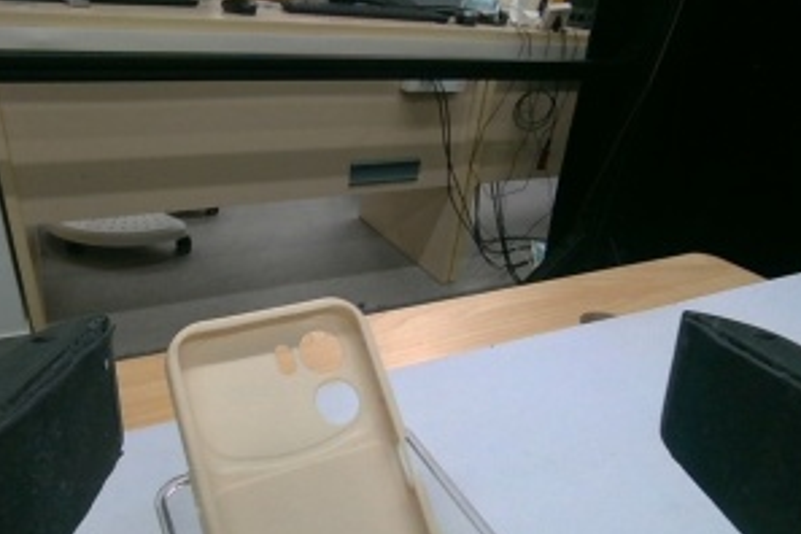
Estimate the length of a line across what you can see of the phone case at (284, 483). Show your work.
True span ≈ 8.0 cm
Edge pixels: (200, 505), (406, 453)
Apparent span = √((406 - 200)² + (505 - 453)²) = 212 px
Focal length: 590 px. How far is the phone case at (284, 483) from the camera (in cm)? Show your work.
Distance = focal length × true span / apparent span = 590 × 8.0 / 212 = 22.3 cm
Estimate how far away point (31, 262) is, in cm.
127.6
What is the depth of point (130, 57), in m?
0.894
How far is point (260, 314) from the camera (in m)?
0.224
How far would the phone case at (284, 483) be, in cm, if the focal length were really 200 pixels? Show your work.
Distance = focal length × true span / apparent span = 200 × 8.0 / 212 = 7.5 cm
